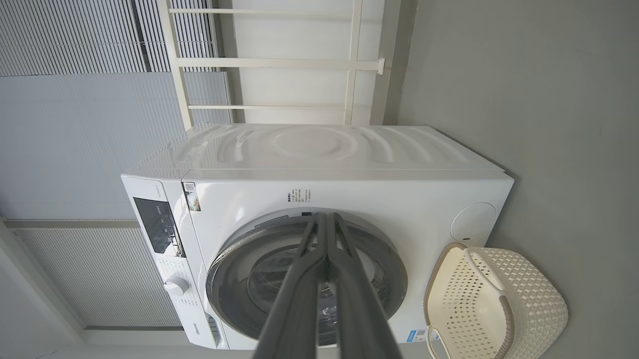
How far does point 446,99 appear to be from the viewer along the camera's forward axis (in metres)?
0.757

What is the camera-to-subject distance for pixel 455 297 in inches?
24.21

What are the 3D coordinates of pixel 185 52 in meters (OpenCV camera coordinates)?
(-0.587, -0.555, 1.060)

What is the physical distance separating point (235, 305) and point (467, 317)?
570 millimetres

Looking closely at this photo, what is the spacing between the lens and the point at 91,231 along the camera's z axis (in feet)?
5.089

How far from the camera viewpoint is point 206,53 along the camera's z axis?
1.068 m

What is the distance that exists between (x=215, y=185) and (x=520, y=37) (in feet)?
2.193

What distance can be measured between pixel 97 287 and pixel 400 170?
2.422m

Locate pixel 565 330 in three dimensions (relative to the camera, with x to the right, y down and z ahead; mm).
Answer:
(421, 261, 388)

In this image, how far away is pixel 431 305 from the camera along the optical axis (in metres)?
0.625

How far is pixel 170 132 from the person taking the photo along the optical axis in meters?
1.279

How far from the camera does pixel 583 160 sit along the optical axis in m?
0.364

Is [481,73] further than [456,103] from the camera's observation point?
No

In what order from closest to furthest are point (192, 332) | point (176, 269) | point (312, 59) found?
1. point (176, 269)
2. point (192, 332)
3. point (312, 59)

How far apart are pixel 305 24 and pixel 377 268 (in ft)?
3.307

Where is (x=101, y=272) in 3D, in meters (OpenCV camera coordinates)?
(-1.585, 0.694, 1.720)

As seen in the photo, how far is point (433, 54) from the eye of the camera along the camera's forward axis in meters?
0.842

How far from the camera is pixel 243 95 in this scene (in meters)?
1.126

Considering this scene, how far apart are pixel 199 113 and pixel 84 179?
0.885 m

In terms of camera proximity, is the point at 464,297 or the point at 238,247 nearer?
the point at 238,247

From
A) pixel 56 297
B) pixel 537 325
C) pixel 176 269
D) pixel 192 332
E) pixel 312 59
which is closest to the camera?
pixel 537 325

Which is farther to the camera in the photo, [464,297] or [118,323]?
[118,323]

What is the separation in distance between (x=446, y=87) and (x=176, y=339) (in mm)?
2583
